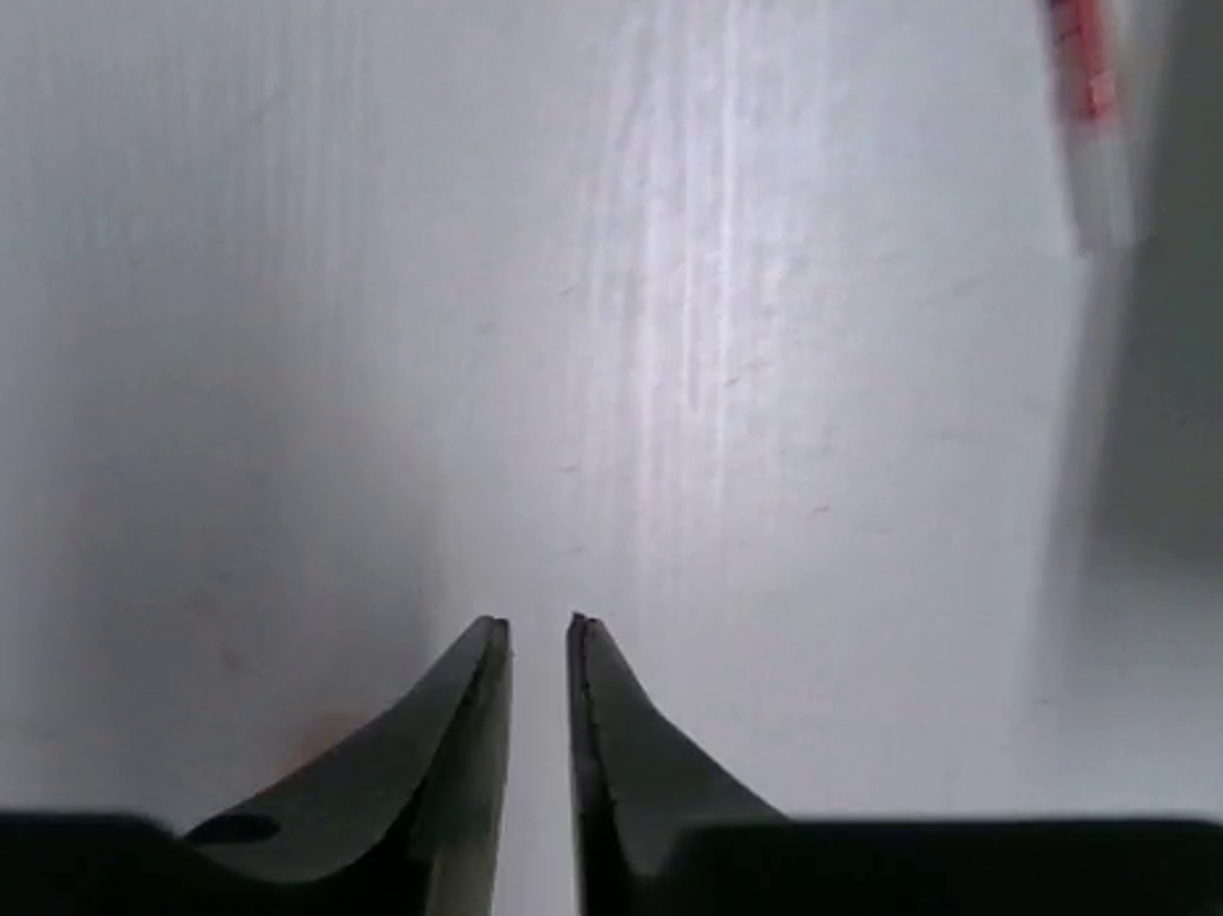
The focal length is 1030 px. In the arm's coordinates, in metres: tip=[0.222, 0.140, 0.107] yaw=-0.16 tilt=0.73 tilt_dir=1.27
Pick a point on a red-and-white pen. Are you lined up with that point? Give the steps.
Red-and-white pen: at (1098, 159)
Where the gripper would land, going straight down: (504, 534)
Error right in the picture ≈ 0.138 m
Error up in the picture ≈ 0.089 m
Picture right, in the arm's axes = (cos(yaw), sin(yaw)) = (cos(-0.16), sin(-0.16)) = (0.987, -0.159)
Picture up, in the arm's axes = (-sin(yaw), cos(yaw)) = (0.159, 0.987)
Move = error right * picture right + error up * picture up = 0.138 * (0.987, -0.159) + 0.089 * (0.159, 0.987) = (0.150, 0.066) m
Goal = tip + move = (0.222, 0.140) + (0.150, 0.066) = (0.372, 0.206) m
Distance to move = sqrt(0.150^2 + 0.066^2) = 0.164 m
Lined up (within 0.02 m)? 0.164 >= 0.02, so no
